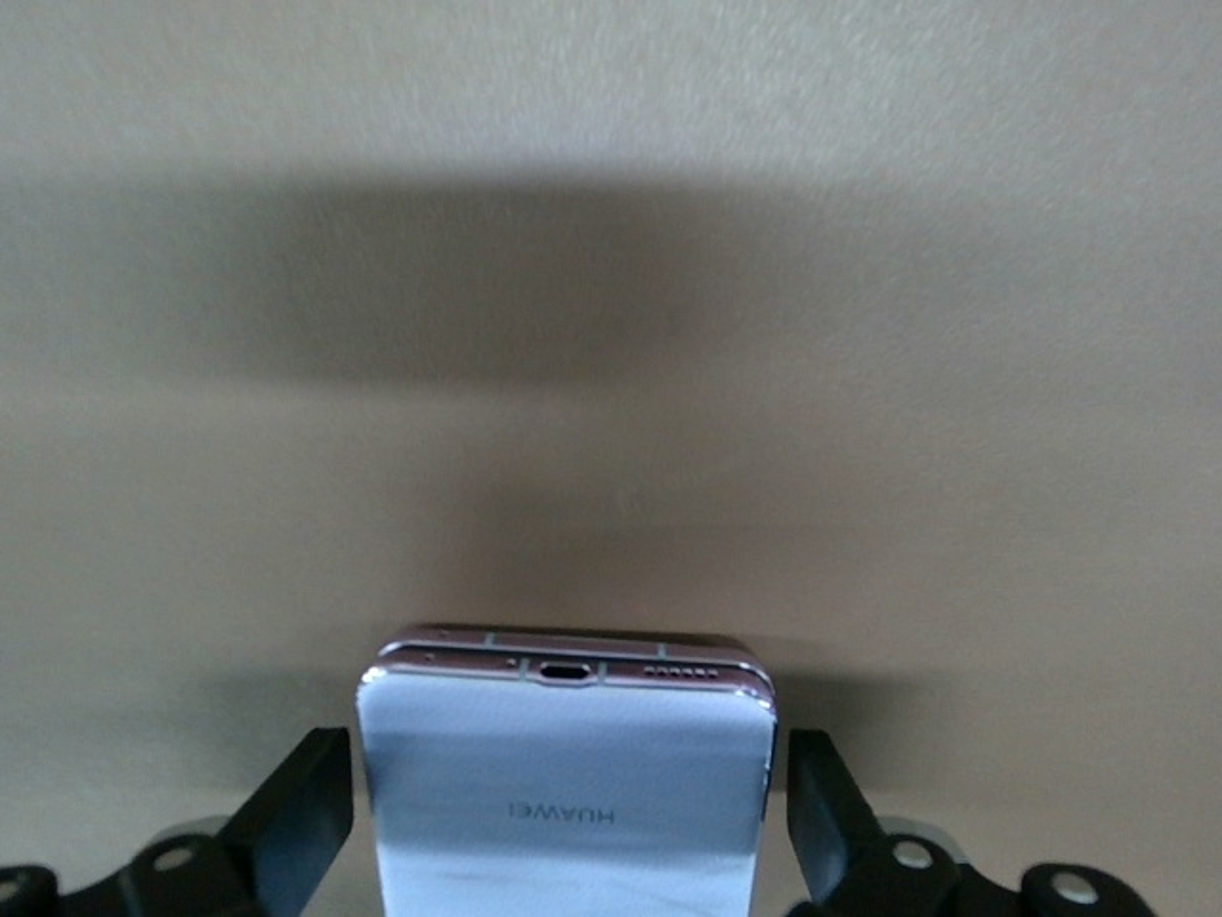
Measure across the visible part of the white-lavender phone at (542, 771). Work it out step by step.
Real size ≈ 7.2 cm
Edges: (367, 771), (768, 771)
Apparent size = 768 - 367 = 401 px
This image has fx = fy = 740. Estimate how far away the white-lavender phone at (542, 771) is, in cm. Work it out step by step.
Depth = focal length * real size / apparent size = 740 * 7.2 / 401 = 13.3 cm
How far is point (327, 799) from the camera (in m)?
0.14
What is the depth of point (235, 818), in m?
0.12
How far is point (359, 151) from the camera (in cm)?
10.5
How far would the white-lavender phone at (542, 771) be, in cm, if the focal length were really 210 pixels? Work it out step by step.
Depth = focal length * real size / apparent size = 210 * 7.2 / 401 = 3.8 cm
